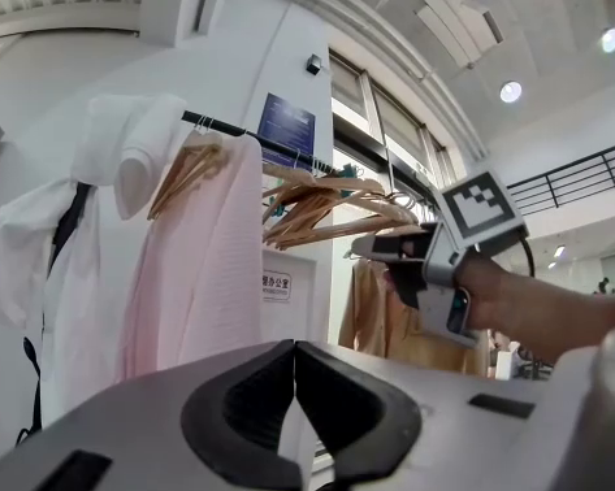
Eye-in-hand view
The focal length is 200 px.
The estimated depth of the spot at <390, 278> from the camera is 24.5 centimetres.
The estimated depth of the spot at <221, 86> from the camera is 78.5 centimetres.
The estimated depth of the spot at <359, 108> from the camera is 228.0 centimetres.
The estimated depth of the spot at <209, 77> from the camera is 76.1 centimetres.
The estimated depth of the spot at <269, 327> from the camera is 70.4 centimetres.
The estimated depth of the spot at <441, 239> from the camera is 16.8 centimetres.
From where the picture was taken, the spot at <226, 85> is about 80.3 centimetres away.
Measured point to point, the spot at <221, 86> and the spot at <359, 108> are 212.9 centimetres apart.
